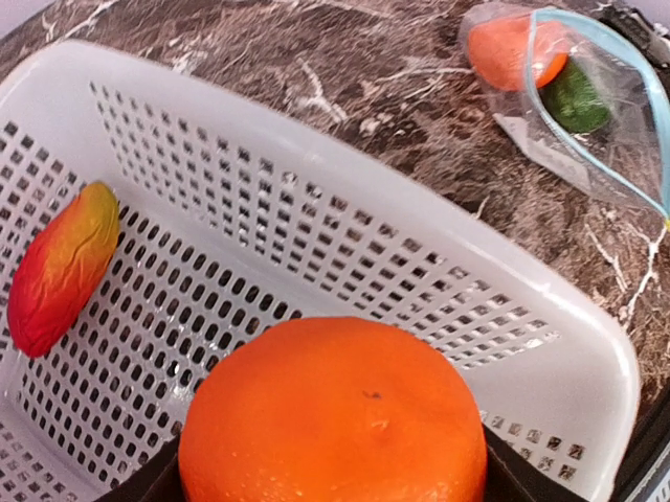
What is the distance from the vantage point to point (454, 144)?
9.68 inches

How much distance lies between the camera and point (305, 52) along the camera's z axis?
0.847ft

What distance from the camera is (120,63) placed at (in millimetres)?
124

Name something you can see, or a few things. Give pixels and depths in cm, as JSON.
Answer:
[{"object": "basket", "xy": [586, 408], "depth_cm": 11.5}]

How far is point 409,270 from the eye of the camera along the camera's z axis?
0.143 meters

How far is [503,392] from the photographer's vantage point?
16.6 centimetres

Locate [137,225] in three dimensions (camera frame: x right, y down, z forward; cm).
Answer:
(-12.2, -1.7, 21.0)

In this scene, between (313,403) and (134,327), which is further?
(134,327)

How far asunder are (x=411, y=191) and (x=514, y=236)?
15.6 centimetres

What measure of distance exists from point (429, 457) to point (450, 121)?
24.8 cm

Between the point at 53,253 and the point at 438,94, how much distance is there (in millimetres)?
286

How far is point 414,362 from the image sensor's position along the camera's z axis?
0.076 m

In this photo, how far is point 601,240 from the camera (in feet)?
0.779

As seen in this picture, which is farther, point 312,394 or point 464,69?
point 464,69

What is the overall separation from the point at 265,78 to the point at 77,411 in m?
0.271

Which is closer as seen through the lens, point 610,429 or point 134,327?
point 610,429

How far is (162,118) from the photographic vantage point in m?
0.137

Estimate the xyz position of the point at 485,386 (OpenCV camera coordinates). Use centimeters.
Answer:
(8.9, 7.5, 17.9)
